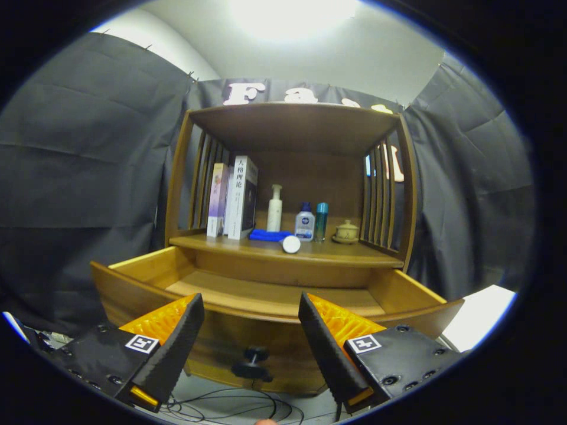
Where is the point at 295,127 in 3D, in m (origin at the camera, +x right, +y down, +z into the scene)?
(0.042, -0.281, 0.508)

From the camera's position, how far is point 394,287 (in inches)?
12.57

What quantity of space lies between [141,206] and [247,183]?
2.050 ft

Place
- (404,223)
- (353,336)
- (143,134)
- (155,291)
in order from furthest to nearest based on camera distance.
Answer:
1. (143,134)
2. (404,223)
3. (155,291)
4. (353,336)

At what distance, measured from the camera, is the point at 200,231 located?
1.731 feet

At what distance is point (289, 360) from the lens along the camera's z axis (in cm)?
15.6

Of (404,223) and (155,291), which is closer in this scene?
(155,291)

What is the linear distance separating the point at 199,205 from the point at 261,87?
58.49 inches

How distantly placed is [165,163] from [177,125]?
34.1cm

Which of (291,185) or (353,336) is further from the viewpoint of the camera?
(291,185)

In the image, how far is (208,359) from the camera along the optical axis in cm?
16.0

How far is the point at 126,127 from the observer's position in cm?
65.5

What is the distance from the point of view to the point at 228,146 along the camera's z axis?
672mm

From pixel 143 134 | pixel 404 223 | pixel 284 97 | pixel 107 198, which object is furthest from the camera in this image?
pixel 284 97

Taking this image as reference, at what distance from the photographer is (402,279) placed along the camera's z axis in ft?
1.00

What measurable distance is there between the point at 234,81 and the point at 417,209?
1857 millimetres

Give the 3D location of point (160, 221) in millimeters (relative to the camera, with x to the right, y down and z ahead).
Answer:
(-616, 48, 838)

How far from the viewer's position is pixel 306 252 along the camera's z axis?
412mm

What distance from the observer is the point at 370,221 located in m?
0.60

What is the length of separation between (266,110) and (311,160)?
1.107ft

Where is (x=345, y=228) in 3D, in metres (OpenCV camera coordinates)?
(0.197, 0.055, 0.590)

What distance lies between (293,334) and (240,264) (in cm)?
33.7

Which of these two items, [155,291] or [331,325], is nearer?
[331,325]
